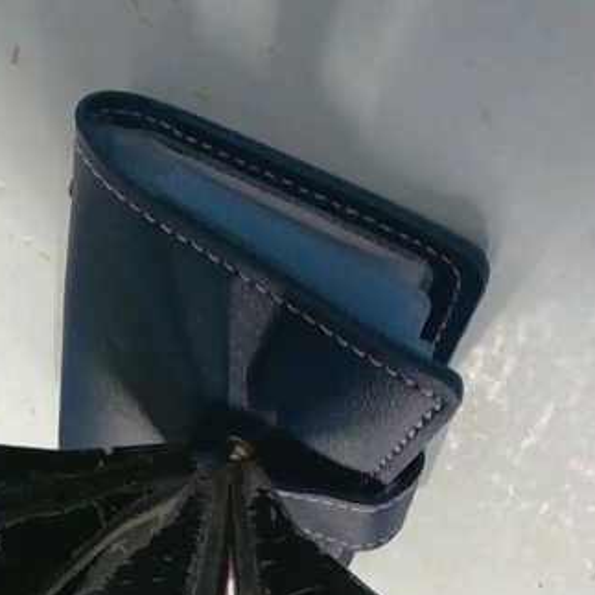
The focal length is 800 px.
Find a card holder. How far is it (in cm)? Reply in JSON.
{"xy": [273, 297], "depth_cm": 12.9}
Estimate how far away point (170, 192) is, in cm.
13.3
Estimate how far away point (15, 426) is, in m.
0.244
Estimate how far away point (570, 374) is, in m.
0.128
